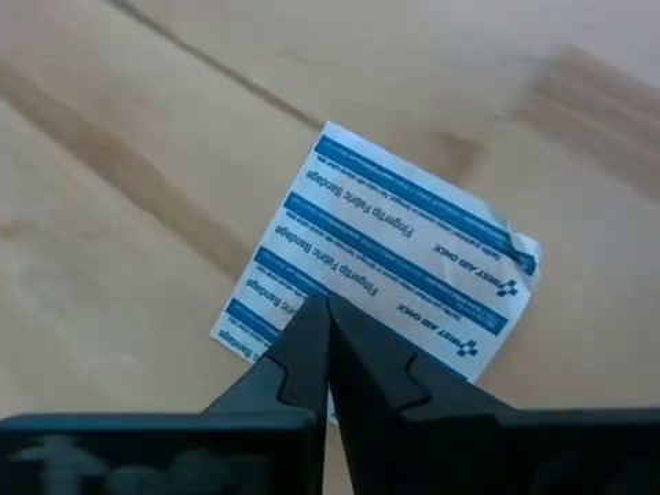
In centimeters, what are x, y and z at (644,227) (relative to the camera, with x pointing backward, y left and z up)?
(-8.3, -5.5, 0.4)

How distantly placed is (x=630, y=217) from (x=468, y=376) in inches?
1.61

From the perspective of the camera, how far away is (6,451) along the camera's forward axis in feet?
0.103

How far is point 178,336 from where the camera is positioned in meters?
0.102

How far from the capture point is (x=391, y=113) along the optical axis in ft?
0.300

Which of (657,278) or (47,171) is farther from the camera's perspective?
(47,171)

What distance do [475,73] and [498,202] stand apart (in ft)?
0.082

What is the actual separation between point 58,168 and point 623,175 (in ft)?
0.402

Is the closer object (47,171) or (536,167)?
(536,167)

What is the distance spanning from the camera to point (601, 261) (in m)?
0.085

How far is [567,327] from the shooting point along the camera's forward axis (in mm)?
86

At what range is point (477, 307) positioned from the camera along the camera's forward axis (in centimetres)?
9.0

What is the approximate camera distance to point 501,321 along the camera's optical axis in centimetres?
8.9

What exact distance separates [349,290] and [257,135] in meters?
0.039

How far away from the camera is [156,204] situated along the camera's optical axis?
0.102m

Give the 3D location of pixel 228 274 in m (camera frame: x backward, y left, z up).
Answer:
(-0.100, 0.023, -0.006)

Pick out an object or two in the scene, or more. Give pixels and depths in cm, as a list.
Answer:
- blue-and-white striped bandage packet (387,268): 9.3 cm
